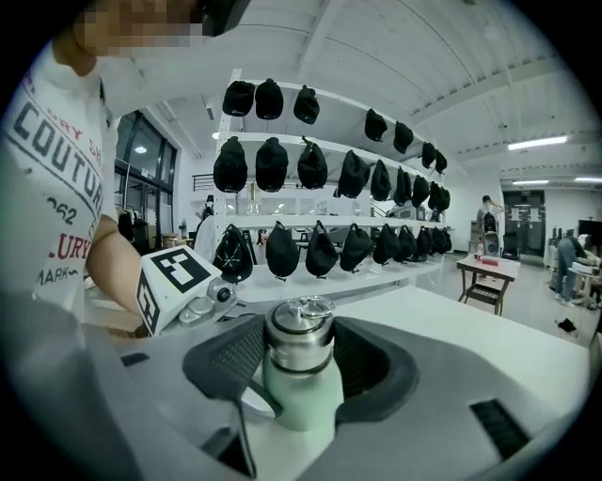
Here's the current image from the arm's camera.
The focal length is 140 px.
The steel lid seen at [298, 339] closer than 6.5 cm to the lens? no
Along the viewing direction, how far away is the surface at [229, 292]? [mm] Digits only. 150
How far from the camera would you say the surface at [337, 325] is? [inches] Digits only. 3.9
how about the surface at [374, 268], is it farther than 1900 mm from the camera no
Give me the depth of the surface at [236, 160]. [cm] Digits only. 47.8
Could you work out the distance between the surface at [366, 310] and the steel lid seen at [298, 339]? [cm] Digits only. 30.0
